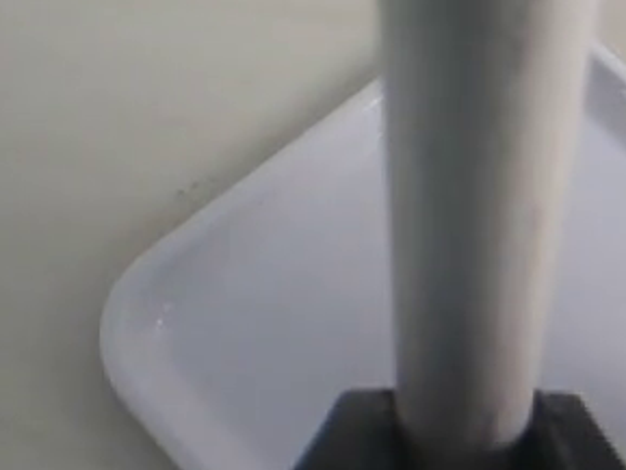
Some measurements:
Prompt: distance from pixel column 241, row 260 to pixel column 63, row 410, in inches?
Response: It's about 2.6 inches.

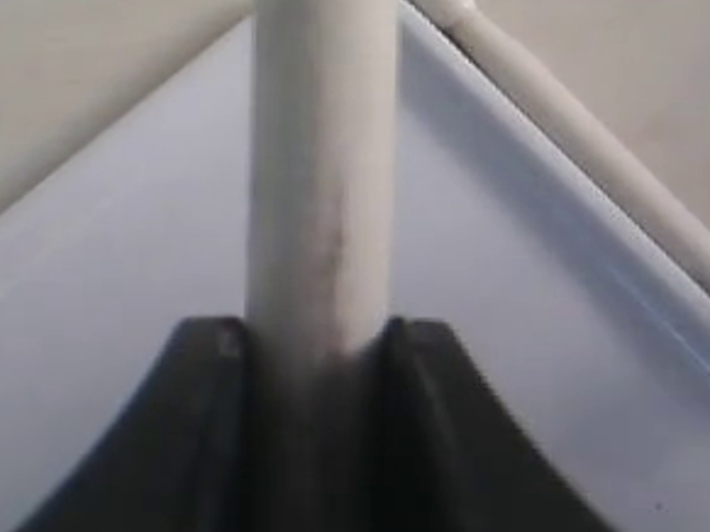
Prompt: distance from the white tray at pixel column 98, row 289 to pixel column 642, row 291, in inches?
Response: It's about 5.6 inches.

